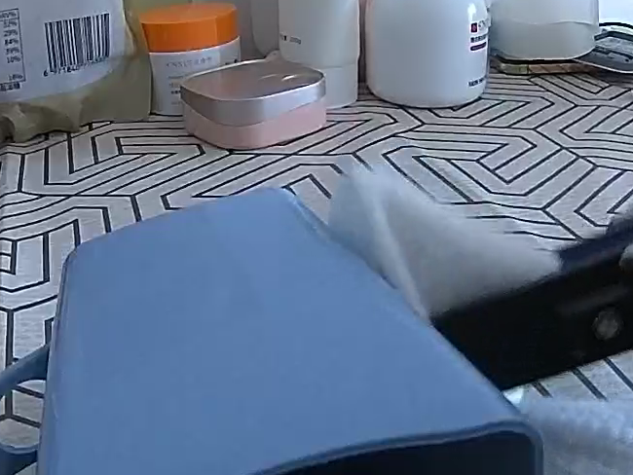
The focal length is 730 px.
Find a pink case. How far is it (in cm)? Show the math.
Location: (253, 102)
Edge pixels: (183, 118), (324, 91)
Span in pixels = sqrt((324 - 183)^2 + (118 - 91)^2) = 144 px
True span: about 7.7 cm
Distance from the camera = focal length * true span / span in pixels = 730 * 7.7 / 144 = 39.0 cm
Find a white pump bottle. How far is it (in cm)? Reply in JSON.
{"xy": [427, 24], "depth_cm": 39.4}
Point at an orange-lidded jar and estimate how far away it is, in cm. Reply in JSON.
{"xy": [190, 54], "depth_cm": 40.5}
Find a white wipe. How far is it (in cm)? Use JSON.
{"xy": [417, 253], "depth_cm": 13.5}
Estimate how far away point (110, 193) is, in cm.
33.7
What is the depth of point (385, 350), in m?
0.101
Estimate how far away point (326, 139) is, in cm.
37.8
